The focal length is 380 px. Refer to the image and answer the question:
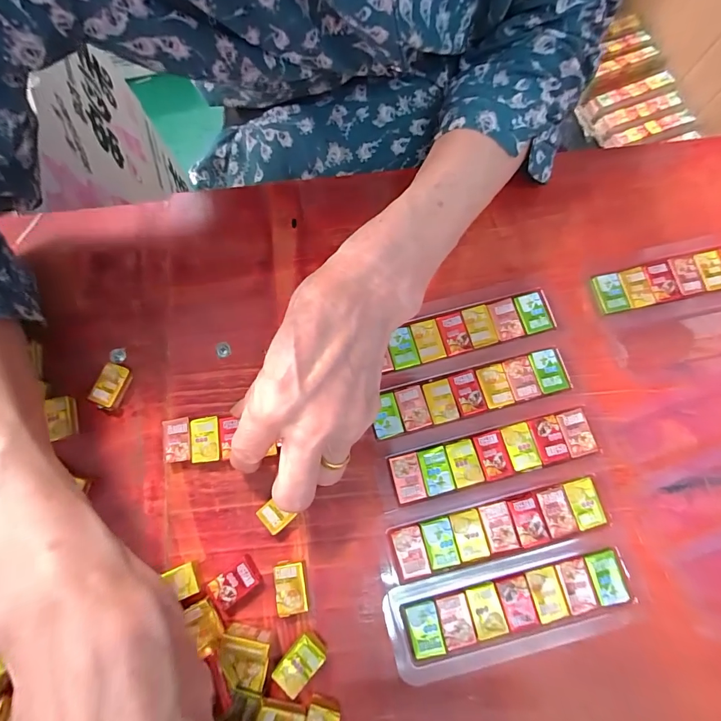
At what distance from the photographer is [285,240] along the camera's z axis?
0.863 feet

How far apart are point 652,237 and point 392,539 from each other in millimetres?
253

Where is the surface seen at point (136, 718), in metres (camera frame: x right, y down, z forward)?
(-0.074, 0.119, 0.127)

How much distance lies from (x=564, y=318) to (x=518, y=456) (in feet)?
0.305

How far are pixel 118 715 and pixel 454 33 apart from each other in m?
0.357

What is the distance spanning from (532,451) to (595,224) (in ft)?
0.521

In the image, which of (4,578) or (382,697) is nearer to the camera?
(4,578)

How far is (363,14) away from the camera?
193 millimetres

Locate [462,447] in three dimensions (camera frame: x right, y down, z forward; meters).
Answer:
(0.059, 0.051, 0.224)

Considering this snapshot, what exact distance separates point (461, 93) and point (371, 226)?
110 millimetres

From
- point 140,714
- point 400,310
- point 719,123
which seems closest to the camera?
point 140,714

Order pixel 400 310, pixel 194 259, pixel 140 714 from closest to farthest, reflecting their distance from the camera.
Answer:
pixel 140 714, pixel 400 310, pixel 194 259

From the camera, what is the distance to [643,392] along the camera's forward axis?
0.772 feet

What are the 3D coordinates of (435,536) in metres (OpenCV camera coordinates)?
(0.041, 0.098, 0.213)

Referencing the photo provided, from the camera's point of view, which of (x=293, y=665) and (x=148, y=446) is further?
(x=148, y=446)

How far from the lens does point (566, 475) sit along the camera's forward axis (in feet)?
0.722

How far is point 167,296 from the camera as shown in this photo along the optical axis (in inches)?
10.09

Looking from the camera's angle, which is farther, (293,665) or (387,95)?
(387,95)

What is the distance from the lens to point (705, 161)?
0.887 ft

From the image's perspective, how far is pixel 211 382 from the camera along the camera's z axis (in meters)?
0.245

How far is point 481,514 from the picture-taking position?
21.7 cm

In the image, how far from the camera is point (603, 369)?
0.237 metres

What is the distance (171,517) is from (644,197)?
36.7 cm
